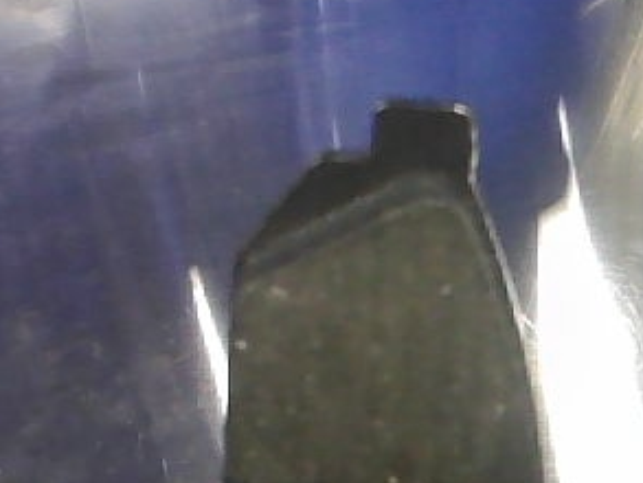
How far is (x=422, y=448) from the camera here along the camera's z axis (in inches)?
4.43

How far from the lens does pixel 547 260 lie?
16.63 inches

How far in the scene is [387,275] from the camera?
11.0 centimetres

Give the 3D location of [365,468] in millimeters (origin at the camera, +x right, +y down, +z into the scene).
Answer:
(5, 24, 112)

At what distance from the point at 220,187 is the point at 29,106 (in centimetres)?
8.6

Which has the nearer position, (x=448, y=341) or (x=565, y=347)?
(x=448, y=341)

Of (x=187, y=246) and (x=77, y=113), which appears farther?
(x=77, y=113)

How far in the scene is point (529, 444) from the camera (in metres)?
0.111

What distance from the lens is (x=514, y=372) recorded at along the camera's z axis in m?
0.109

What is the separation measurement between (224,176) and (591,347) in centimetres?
15.8

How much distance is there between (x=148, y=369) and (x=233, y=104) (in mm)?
143

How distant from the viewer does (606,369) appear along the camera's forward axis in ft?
1.269

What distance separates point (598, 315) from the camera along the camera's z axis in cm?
40.5

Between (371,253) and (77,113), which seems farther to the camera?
(77,113)

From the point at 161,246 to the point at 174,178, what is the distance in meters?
0.037

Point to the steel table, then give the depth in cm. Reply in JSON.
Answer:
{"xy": [71, 266], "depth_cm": 39.3}

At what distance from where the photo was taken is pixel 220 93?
1.541 feet

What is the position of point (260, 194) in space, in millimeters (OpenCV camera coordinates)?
(-24, -18, 429)
